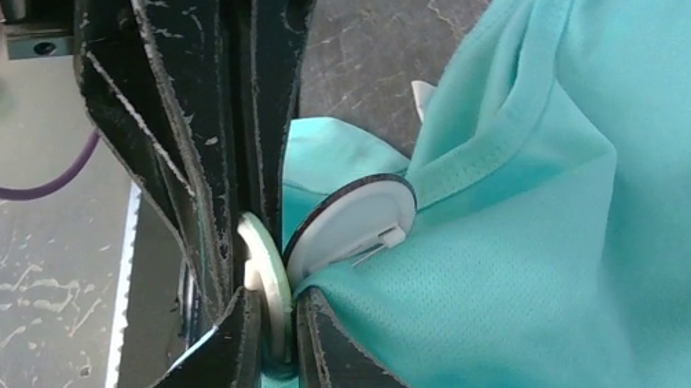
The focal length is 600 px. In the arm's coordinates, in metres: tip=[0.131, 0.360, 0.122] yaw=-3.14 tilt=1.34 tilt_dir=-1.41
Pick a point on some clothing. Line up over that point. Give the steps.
Clothing: at (629, 266)
Where the gripper would land: (439, 366)
Offset right in the image: about 0.073 m
Offset up in the image: about 0.027 m
Image right, in the arm's axes = (cos(yaw), sin(yaw)) = (cos(-3.14), sin(-3.14)) = (-1.000, -0.002)
Image up, in the arm's axes = (-sin(yaw), cos(yaw)) = (0.002, -1.000)
Move = offset right * image right + offset up * image up = 0.073 * (-1.000, -0.002) + 0.027 * (0.002, -1.000) = (-0.073, -0.027) m
New position = tip + move = (0.131, 0.360) + (-0.073, -0.027) = (0.058, 0.333) m
Distance to move = sqrt((-0.073)^2 + (-0.027)^2) = 0.078 m
Lined up before the move (within 0.02 m)? 0.078 >= 0.02, so no
